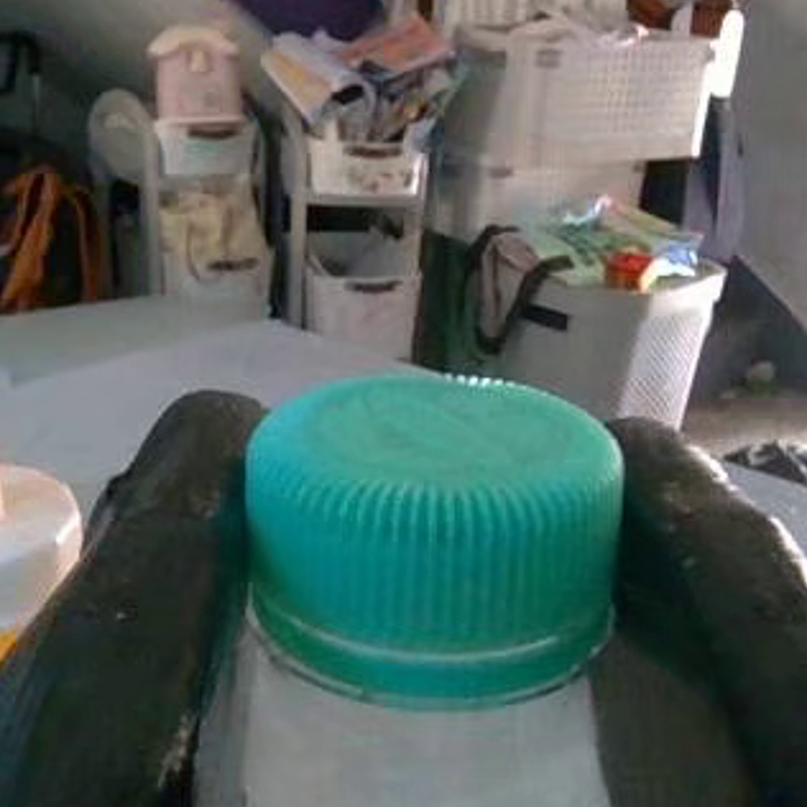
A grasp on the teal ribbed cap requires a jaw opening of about 3 centimeters.
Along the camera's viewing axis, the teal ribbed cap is 7 centimeters out.
